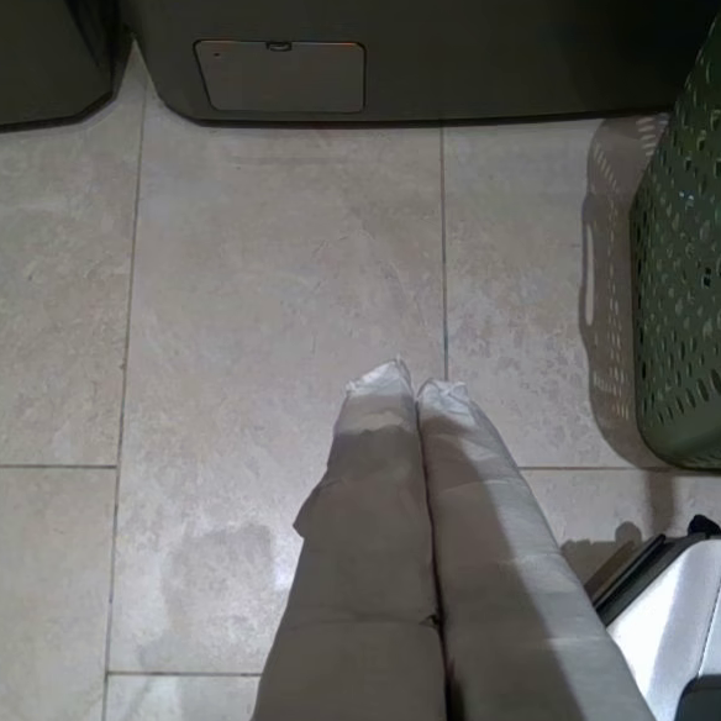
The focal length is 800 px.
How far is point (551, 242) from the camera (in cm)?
88.5
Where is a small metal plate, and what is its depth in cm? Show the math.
Pixel: (266, 77)
Endpoints: (202, 75), (362, 78)
Span in the image = √((362 − 202)² + (78 − 75)²) = 160 px
Real span ≈ 16.6 cm
Distance from the camera = focal length × real span ÷ span in the image = 800 × 16.6 ÷ 160 = 83.0 cm
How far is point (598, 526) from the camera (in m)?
0.822
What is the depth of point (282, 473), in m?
0.849
